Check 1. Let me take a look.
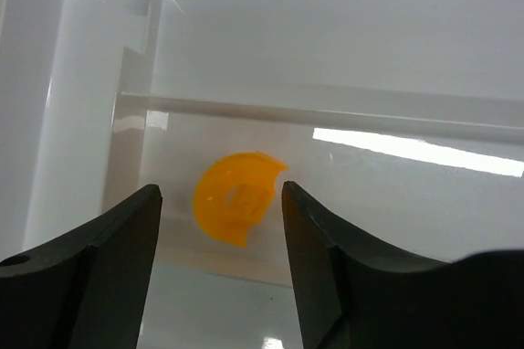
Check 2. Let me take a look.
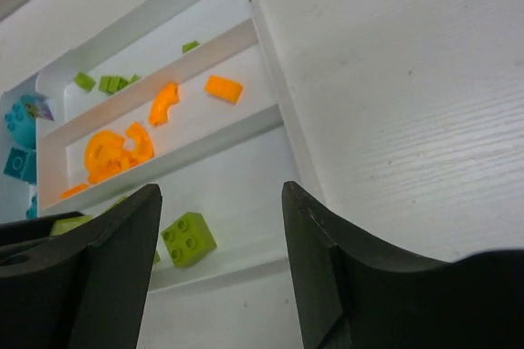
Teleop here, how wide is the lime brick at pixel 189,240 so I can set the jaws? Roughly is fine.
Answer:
0.04 meters.
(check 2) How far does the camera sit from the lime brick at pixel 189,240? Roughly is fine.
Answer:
0.28 meters.
